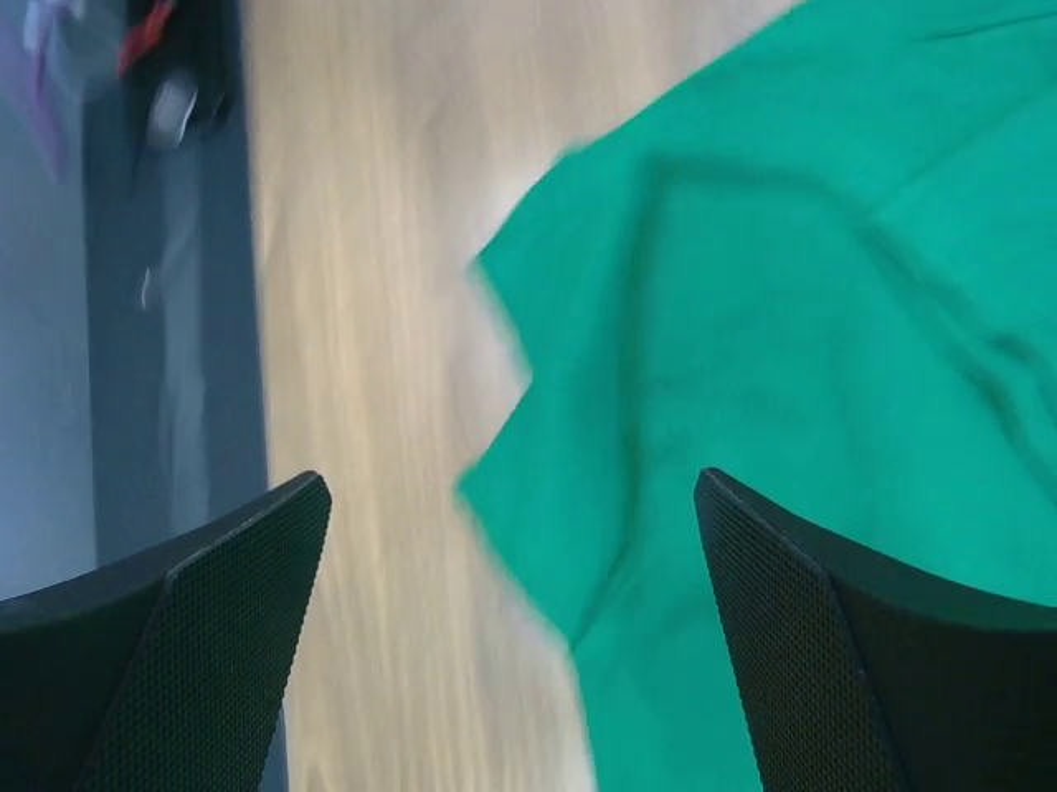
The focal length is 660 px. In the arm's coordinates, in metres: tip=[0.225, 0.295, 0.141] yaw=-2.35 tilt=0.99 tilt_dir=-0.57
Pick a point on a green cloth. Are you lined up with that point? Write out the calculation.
Green cloth: at (783, 284)
Spot straight below the gripper: (603, 472)
Offset right in the image: about 0.069 m
Offset up in the image: about 0.070 m
Image right, in the arm's axes = (cos(yaw), sin(yaw)) = (cos(-2.35), sin(-2.35)) = (-0.703, -0.711)
Image up, in the arm's axes = (-sin(yaw), cos(yaw)) = (0.711, -0.703)
Move = offset right * image right + offset up * image up = 0.069 * (-0.703, -0.711) + 0.070 * (0.711, -0.703) = (0.001, -0.098) m
New position = tip + move = (0.225, 0.295) + (0.001, -0.098) = (0.226, 0.197) m
Distance to move = sqrt(0.001^2 + (-0.098)^2) = 0.098 m
Lined up (within 0.02 m)? 0.098 >= 0.02, so no
